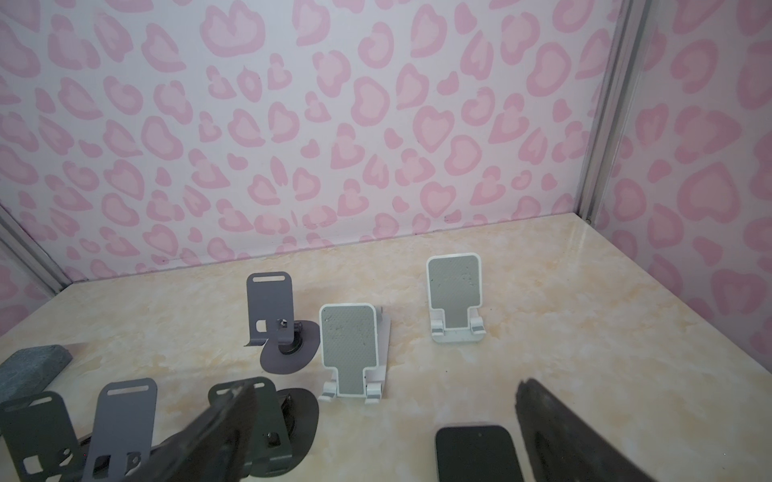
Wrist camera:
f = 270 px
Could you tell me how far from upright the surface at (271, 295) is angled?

approximately 30 deg

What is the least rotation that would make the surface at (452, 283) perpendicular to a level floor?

approximately 17 deg

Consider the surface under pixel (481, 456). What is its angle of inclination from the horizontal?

approximately 4 deg

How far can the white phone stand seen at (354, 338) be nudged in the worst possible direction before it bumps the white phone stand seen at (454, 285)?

approximately 2.2in

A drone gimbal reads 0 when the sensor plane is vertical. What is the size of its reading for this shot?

approximately 33 deg

